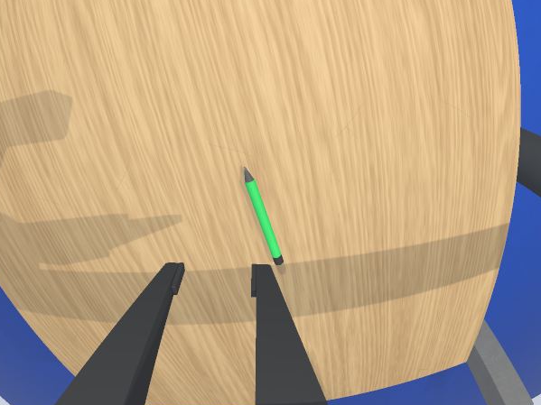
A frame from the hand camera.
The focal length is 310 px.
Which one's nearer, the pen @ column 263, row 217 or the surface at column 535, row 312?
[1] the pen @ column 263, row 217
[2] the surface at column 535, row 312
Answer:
1
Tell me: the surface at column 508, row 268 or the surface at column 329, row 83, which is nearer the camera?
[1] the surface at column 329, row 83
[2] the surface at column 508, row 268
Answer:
1
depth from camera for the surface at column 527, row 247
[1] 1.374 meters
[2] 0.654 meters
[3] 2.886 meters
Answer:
1
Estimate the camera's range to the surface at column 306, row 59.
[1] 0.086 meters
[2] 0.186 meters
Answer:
2
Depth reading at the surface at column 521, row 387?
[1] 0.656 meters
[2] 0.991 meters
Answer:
2
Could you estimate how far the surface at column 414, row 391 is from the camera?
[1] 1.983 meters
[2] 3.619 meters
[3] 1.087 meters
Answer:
1
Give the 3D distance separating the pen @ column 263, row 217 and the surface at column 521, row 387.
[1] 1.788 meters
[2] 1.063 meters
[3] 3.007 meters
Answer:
1
